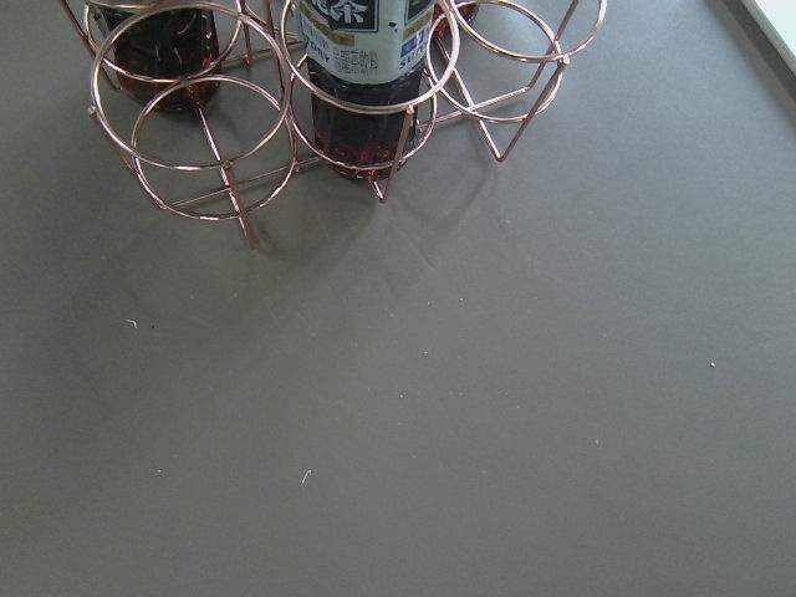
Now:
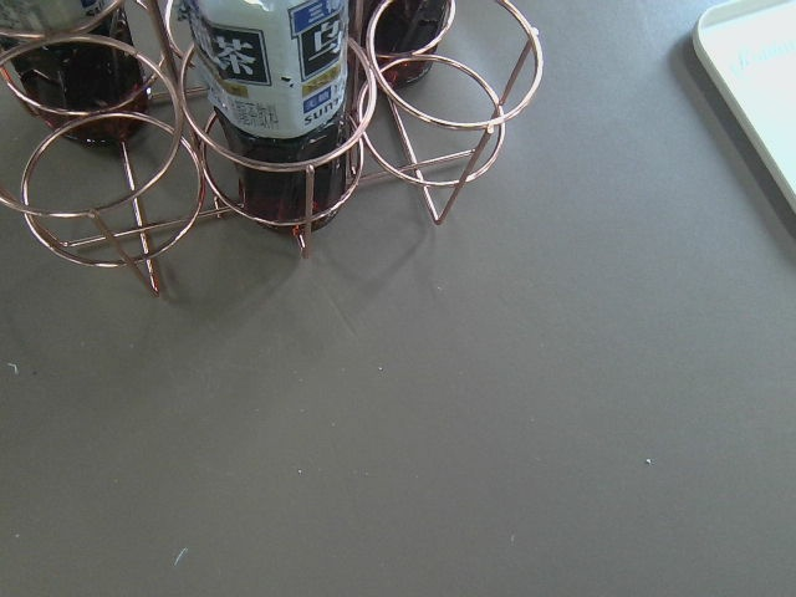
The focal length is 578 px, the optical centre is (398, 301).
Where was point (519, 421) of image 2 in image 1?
[592, 336]
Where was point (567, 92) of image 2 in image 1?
[606, 25]
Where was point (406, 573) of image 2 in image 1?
[505, 478]
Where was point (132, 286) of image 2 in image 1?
[228, 241]
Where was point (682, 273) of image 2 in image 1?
[729, 189]
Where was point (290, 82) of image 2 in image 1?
[395, 27]
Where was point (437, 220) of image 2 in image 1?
[499, 158]
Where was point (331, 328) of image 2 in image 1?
[412, 266]
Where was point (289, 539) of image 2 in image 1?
[399, 455]
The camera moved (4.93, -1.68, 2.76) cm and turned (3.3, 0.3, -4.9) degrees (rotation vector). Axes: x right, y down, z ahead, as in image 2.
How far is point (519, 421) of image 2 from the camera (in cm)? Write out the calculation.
Match in image 1: (592, 336)
Lens distortion: small
Without the rotation = (592, 336) rotated by (-3.3, -0.3, 4.9) degrees = (585, 386)
Shift in x = 585 − 519 = 66 px
Pixels from centre = 585 − 398 = 187 px
Depth = (focal length × move right − pixels from centre × move ahead) / shift = (578 × 4.93 − 187 × 2.76) / 66 = (2849.54 − 516.12) / 66 = 2333.42 / 66 = 35.4 cm
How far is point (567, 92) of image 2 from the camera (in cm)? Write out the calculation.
Match in image 1: (606, 25)
Lens distortion: small
Without the rotation = (606, 25) rotated by (-3.3, -0.3, 4.9) degrees = (618, 83)
Shift in x = 618 − 567 = 51 px
Pixels from centre = 618 − 398 = 220 px
Depth = (focal length × move right − pixels from centre × move ahead) / shift = (578 × 4.93 − 220 × 2.76) / 51 = (2849.54 − 607.2) / 51 = 2242.34 / 51 = 44.0 cm
